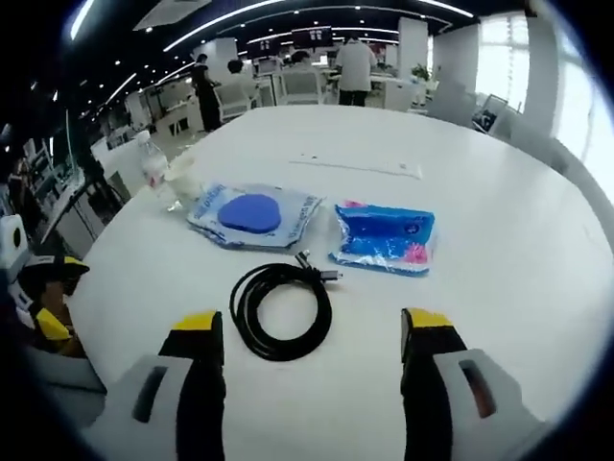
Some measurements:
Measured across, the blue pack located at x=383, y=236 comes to eight centimetres.
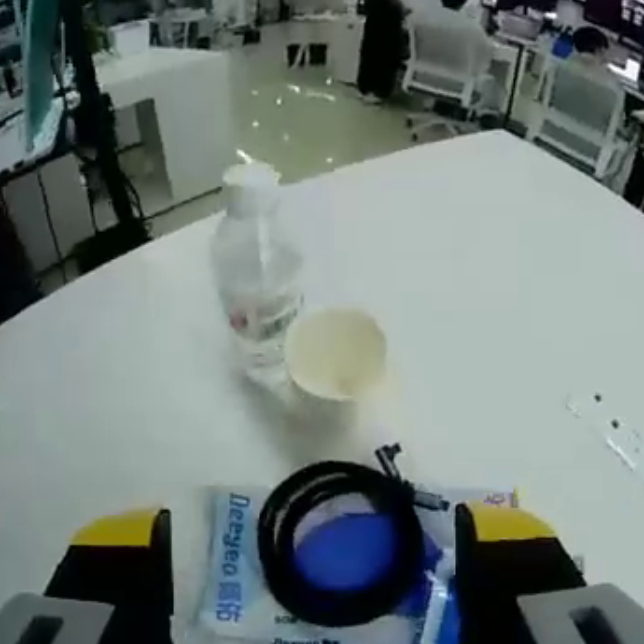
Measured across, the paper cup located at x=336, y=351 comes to six centimetres.
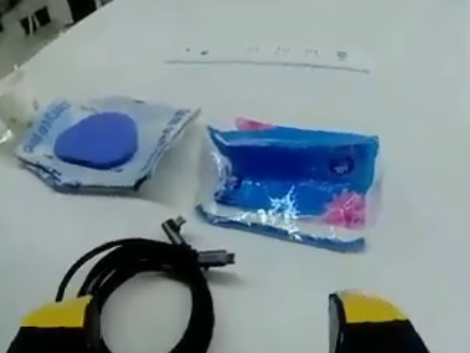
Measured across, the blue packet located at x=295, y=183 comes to eight centimetres.
